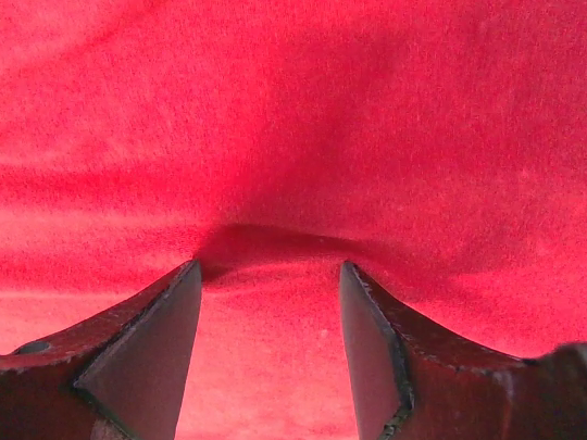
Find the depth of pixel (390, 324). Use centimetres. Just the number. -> 8.9
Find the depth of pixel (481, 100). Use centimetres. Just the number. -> 11.1
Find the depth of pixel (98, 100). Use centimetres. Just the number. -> 11.5
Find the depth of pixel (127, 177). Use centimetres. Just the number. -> 12.8
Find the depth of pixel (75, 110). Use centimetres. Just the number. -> 11.8
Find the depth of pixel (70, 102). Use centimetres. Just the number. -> 11.7
